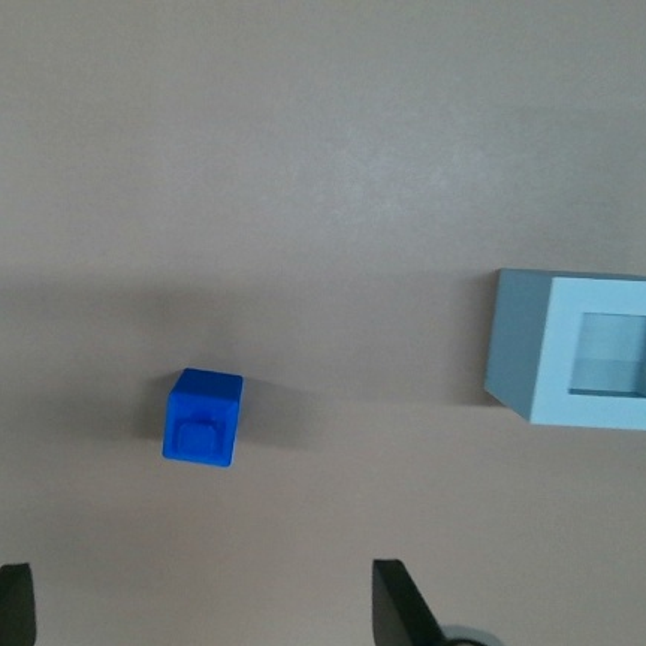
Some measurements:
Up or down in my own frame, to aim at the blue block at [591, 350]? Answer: Up
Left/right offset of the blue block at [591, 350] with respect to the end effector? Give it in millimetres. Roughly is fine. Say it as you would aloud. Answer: Right two hundred twenty millimetres
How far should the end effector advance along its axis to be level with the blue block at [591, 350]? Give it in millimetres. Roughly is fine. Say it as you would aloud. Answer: Two hundred millimetres
